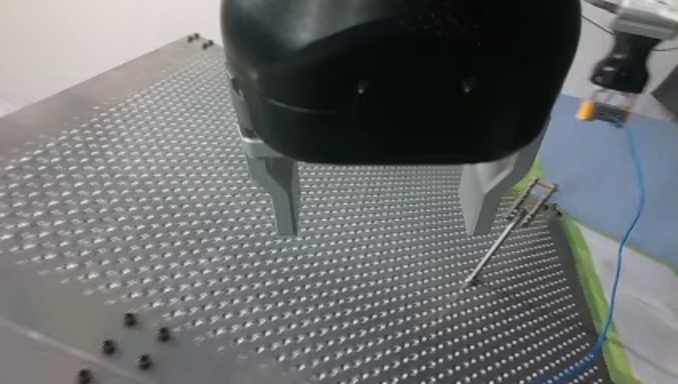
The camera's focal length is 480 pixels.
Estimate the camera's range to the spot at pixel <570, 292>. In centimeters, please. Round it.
76
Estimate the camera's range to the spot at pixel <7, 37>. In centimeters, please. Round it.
153
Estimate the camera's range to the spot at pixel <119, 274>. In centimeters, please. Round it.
41
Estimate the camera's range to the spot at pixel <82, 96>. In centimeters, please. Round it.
62
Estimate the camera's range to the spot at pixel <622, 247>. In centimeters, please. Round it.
100
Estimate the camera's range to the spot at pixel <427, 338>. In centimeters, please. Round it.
54
